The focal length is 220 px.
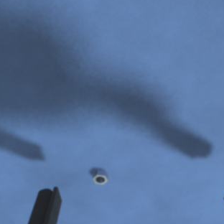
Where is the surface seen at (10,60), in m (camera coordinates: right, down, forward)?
(-0.053, -0.027, 0.115)

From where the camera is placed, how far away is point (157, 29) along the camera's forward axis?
0.104 m

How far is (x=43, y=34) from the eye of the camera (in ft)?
0.351

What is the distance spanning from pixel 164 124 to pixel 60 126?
0.065m

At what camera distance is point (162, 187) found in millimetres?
167

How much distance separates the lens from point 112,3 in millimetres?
98

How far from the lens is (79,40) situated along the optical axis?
0.108 metres

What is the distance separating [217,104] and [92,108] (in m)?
0.072

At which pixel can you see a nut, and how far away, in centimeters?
[100,179], 16.2 centimeters

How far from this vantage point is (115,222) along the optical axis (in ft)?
0.643

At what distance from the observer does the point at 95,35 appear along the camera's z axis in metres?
0.106

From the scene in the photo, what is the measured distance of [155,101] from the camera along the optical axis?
0.413 ft

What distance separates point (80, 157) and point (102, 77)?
6.2 cm

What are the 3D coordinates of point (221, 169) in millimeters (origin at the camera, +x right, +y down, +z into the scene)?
(77, 40, 154)
